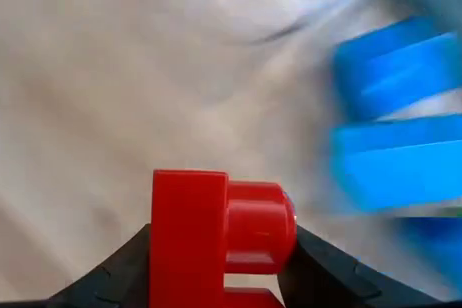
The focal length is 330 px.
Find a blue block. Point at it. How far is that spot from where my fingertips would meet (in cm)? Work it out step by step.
Where the fingertips would meet: pixel (222, 236), depth ≈ 10.9 cm
Blue block: pixel (417, 161), depth ≈ 22.9 cm
Forward = object depth - fingertip depth = 22.9 - 10.9 = 12.0 cm
Right of the fingertips ≈ 15.0 cm
Down from the fingertips ≈ -3.2 cm
Total distance = sqrt(forward^2 + right^2 + down^2) = sqrt(12.0^2 + 15.0^2 + (-3.2)^2) = 19.5 cm
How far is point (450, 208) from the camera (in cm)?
23.6
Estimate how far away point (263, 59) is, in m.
0.261
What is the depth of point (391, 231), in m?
0.261
